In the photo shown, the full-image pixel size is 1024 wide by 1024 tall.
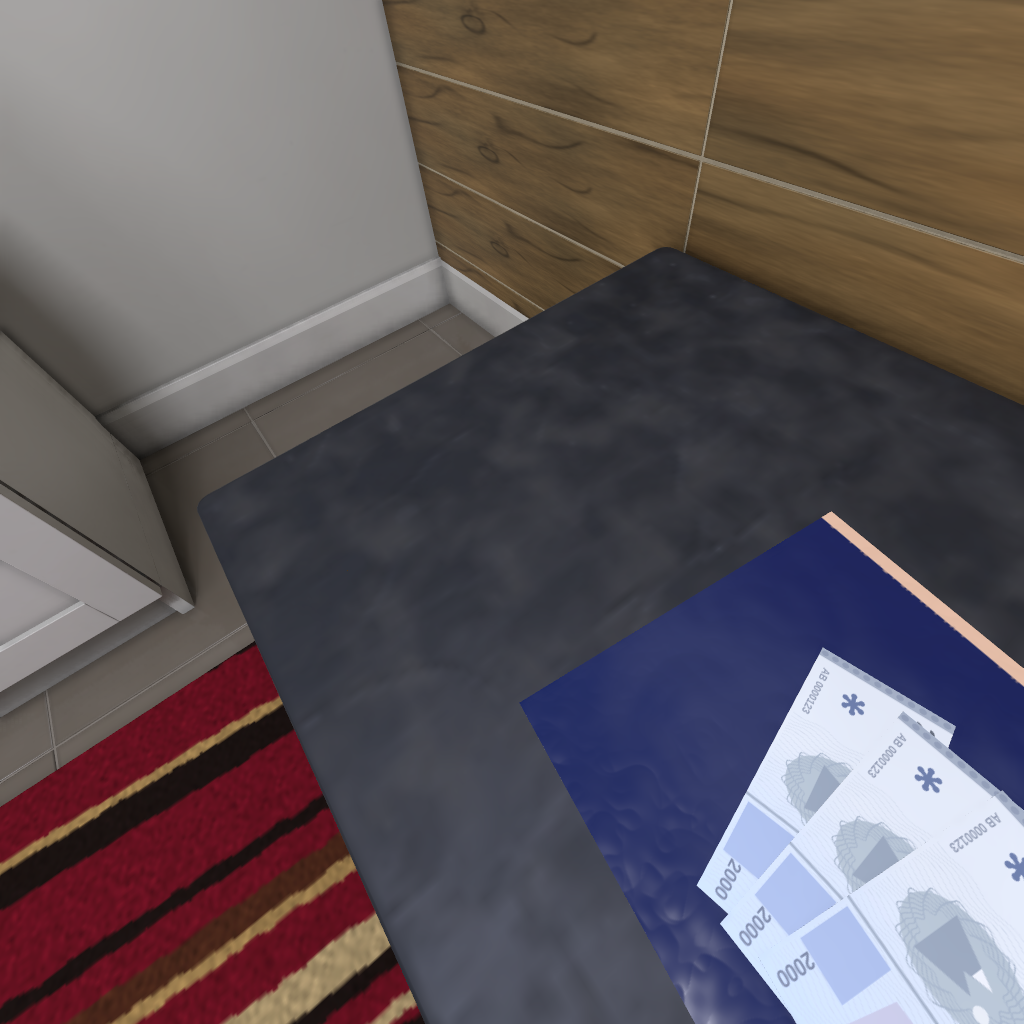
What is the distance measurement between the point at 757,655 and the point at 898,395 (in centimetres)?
25.5

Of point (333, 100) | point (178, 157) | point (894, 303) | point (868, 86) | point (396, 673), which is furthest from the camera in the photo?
point (333, 100)

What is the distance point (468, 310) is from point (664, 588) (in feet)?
2.91

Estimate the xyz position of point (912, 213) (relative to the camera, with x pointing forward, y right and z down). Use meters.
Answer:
(0.357, 0.294, -0.219)

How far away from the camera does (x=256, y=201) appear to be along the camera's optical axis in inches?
30.22

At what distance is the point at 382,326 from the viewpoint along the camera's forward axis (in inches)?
40.16

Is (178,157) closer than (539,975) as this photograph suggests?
No

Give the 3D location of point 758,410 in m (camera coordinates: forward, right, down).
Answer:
(0.382, 0.194, -0.080)

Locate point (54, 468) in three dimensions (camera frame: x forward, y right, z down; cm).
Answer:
(57.3, -53.9, -5.1)

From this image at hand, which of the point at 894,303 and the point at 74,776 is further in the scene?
the point at 74,776

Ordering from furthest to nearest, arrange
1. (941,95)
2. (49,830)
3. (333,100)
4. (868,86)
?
(333,100), (49,830), (868,86), (941,95)

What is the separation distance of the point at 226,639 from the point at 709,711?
25.44 inches

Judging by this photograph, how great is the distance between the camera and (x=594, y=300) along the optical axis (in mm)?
488

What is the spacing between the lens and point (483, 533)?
341 mm

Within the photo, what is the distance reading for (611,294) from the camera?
491mm

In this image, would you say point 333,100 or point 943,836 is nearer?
point 943,836

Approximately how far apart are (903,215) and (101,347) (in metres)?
1.02

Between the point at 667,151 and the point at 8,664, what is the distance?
91.2 cm

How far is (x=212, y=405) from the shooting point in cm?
90.9

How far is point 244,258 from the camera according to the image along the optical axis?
2.644ft

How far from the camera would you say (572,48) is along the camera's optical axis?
0.50 meters

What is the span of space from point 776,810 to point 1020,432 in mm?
328

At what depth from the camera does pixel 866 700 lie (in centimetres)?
25.6
